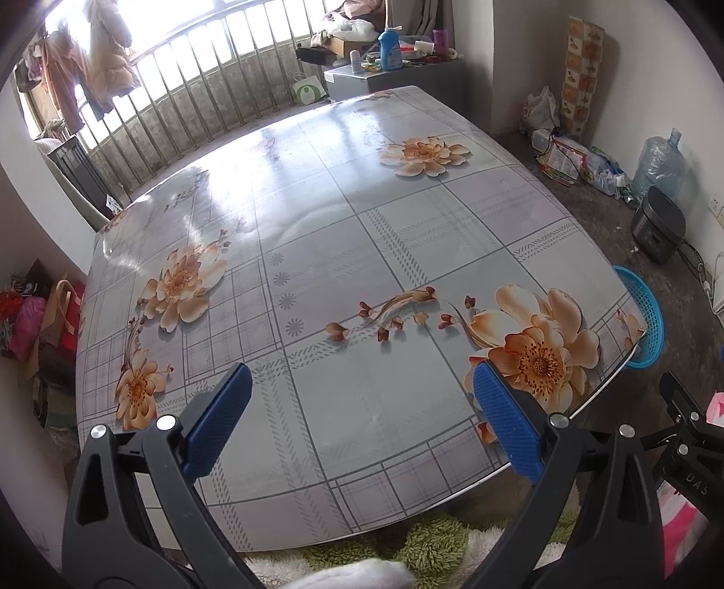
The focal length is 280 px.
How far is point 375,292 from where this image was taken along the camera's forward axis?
0.209 metres

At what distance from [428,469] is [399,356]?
76 mm

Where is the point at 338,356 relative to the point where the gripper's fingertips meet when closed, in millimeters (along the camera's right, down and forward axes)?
(-17, 12, 54)

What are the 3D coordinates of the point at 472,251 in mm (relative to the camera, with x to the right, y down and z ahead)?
(90, -31, 218)

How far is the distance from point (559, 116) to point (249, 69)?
216.5 cm

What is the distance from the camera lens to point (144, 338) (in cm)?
21.8

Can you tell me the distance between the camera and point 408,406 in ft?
0.518

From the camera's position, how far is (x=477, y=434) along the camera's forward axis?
140 millimetres

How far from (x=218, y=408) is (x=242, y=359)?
12.4 cm

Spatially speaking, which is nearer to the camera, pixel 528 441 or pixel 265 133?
pixel 528 441

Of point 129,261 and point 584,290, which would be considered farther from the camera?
point 129,261

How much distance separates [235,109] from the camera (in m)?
1.729

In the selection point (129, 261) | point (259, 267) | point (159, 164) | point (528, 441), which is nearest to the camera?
point (528, 441)

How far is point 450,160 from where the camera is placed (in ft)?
0.965

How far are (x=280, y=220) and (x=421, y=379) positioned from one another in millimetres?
206

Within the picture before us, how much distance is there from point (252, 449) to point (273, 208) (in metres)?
0.238

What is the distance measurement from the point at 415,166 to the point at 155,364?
341mm

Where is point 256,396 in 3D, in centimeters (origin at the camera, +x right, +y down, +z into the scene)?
(-7.6, 7.6, 17.4)

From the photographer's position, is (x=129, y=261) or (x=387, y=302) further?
(x=129, y=261)

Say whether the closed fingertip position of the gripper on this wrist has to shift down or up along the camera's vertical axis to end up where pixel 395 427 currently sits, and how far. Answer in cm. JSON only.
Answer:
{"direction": "down", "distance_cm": 4.9}

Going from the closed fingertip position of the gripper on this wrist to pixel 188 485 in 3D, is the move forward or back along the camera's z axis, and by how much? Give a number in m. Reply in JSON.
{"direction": "back", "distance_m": 0.088}

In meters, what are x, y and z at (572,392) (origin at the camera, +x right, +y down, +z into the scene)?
(0.142, 0.071, 0.140)

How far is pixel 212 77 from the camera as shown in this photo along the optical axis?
1425 mm

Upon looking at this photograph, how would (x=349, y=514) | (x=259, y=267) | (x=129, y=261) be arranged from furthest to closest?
1. (x=129, y=261)
2. (x=259, y=267)
3. (x=349, y=514)

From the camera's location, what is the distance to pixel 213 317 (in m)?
0.219

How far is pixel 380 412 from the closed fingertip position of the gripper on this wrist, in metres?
0.051

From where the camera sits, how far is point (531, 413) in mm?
70
